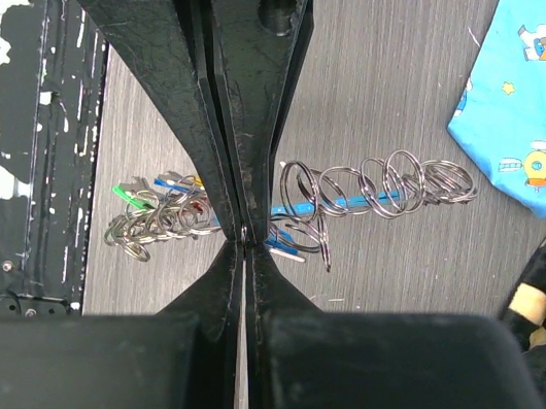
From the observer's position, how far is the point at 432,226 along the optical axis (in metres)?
0.443

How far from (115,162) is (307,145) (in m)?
0.199

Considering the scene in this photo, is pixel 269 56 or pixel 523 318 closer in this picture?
pixel 269 56

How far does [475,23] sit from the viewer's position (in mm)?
431

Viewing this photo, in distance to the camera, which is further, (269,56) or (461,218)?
(461,218)

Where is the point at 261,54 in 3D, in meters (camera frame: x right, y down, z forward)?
(-0.003, -0.032, 0.086)

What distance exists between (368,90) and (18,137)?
36.3cm

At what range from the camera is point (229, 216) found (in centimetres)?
12.7

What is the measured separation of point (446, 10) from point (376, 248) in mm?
260

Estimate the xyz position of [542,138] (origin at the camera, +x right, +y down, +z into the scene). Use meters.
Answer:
(0.271, -0.066, 0.418)

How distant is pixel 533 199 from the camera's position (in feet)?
1.357

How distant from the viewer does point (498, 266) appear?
1.486 feet

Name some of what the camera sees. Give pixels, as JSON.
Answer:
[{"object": "keyring", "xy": [380, 184]}, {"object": "keys", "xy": [148, 223]}]

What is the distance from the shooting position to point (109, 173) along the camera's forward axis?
407 millimetres

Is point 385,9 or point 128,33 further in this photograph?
point 385,9

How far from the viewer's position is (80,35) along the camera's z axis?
39.3cm

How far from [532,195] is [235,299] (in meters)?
0.420

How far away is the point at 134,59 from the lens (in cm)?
8.6
